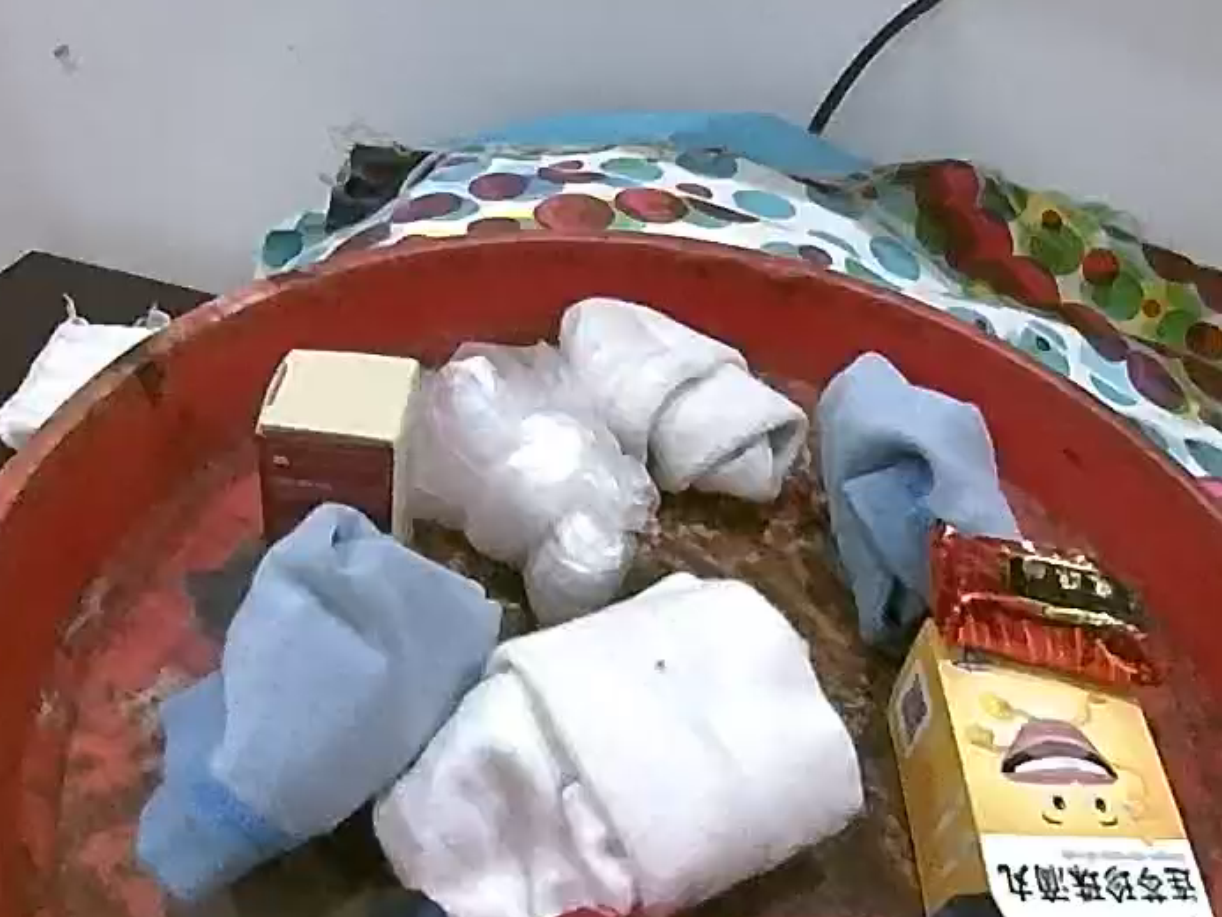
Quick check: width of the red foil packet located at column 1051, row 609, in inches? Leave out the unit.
1.0
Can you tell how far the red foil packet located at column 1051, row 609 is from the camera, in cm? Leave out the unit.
21.9
